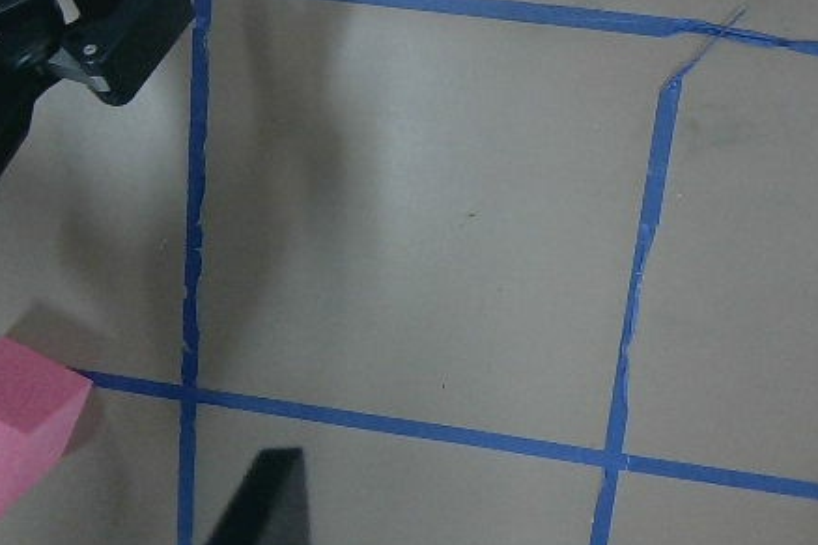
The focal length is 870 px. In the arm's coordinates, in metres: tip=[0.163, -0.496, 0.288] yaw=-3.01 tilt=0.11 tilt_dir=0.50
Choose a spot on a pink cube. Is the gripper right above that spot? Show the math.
Pink cube: pixel (0, 415)
Spot straight below the gripper: (587, 181)
Gap right in the image: about -0.303 m
Gap up in the image: about -0.112 m
Image right, in the arm's axes = (cos(yaw), sin(yaw)) = (cos(-3.01), sin(-3.01)) = (-0.991, -0.131)
Image up, in the arm's axes = (-sin(yaw), cos(yaw)) = (0.131, -0.991)
Move = gap right * image right + gap up * image up = -0.303 * (-0.991, -0.131) + (-0.112) * (0.131, -0.991) = (0.286, 0.151) m
New position = tip + move = (0.163, -0.496) + (0.286, 0.151) = (0.449, -0.345) m
Distance to move = sqrt(0.286^2 + 0.151^2) = 0.323 m
Lined up (within 0.02 m)? 0.323 >= 0.02, so no
